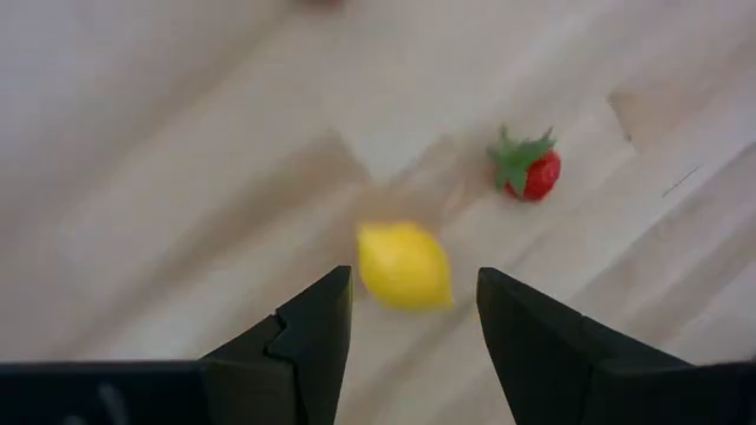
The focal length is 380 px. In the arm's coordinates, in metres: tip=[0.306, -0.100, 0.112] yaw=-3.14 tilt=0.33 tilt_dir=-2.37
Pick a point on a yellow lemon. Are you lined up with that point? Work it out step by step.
Yellow lemon: at (404, 266)
Going straight down, the gripper lands at: (350, 224)
Error right in the image ≈ 0.022 m
Error up in the image ≈ -0.017 m
Image right, in the arm's axes = (cos(yaw), sin(yaw)) = (cos(-3.14), sin(-3.14)) = (-1.000, -0.002)
Image up, in the arm's axes = (-sin(yaw), cos(yaw)) = (0.002, -1.000)
Move = error right · image right + error up · image up = 0.022 · (-1.000, -0.002) + (-0.017) · (0.002, -1.000) = (-0.022, 0.017) m
New position = tip + move = (0.306, -0.100) + (-0.022, 0.017) = (0.284, -0.083) m
Length of the move = √((-0.022)² + 0.017²) = 0.028 m
Lined up (within 0.02 m)? 0.028 ≥ 0.02, so no
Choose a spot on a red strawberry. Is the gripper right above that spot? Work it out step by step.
Red strawberry: at (528, 168)
Going straight down, the gripper lands at: (350, 224)
Error right in the image ≈ 0.096 m
Error up in the image ≈ 0.033 m
Image right, in the arm's axes = (cos(yaw), sin(yaw)) = (cos(-3.14), sin(-3.14)) = (-1.000, -0.002)
Image up, in the arm's axes = (-sin(yaw), cos(yaw)) = (0.002, -1.000)
Move = error right · image right + error up · image up = 0.096 · (-1.000, -0.002) + 0.033 · (0.002, -1.000) = (-0.096, -0.033) m
New position = tip + move = (0.306, -0.100) + (-0.096, -0.033) = (0.210, -0.133) m
Length of the move = √((-0.096)² + (-0.033)²) = 0.102 m
Lined up (within 0.02 m)? 0.102 ≥ 0.02, so no
